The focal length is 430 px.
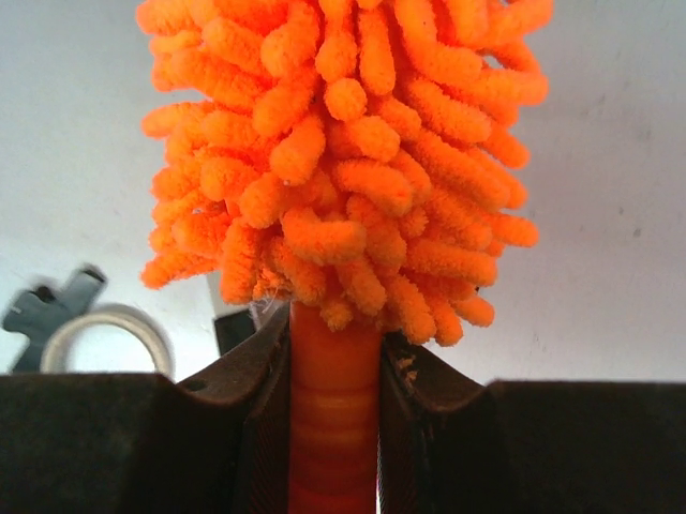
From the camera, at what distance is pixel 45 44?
326mm

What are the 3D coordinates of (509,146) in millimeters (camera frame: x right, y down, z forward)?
(42, -29, 105)

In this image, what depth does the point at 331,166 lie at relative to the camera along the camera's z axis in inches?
3.64

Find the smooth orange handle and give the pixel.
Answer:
[334, 363]

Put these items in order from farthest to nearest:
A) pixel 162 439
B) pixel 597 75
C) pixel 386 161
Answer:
pixel 597 75 → pixel 386 161 → pixel 162 439

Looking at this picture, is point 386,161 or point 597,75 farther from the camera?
point 597,75

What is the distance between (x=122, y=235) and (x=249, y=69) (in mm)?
285

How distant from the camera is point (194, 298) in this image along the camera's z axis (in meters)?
0.33

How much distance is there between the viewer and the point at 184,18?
89 millimetres

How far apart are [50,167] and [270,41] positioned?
32.8 centimetres

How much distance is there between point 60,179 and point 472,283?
344 mm

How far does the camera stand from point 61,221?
0.33 m

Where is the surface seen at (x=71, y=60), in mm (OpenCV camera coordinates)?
(-209, -156, 325)

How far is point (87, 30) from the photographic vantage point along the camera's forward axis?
1.063 feet

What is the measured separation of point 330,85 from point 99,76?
0.32 metres

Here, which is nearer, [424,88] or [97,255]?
[424,88]

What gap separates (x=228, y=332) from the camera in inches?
10.67

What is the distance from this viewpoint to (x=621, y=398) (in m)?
0.03
